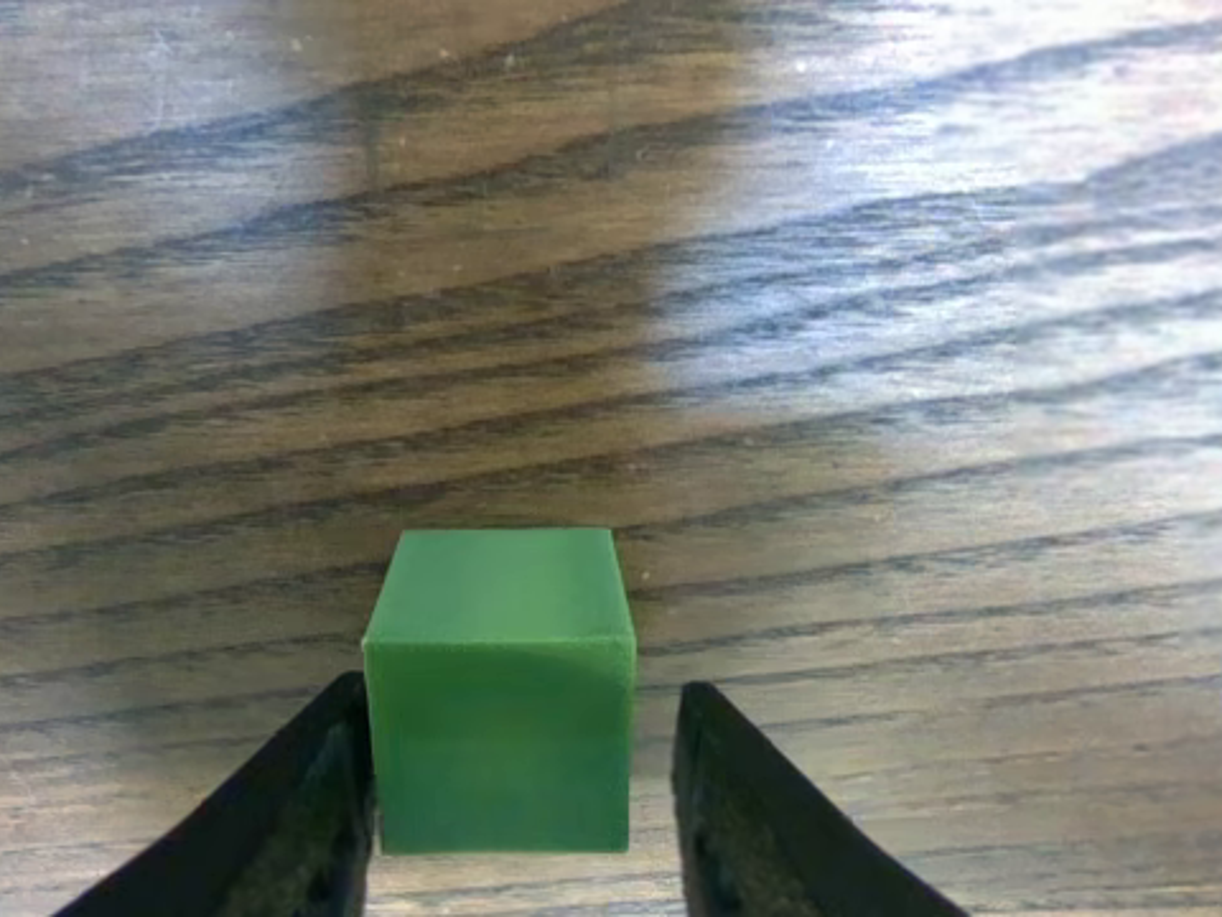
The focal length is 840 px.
grip width for the matte green cube ... 2.5 centimetres
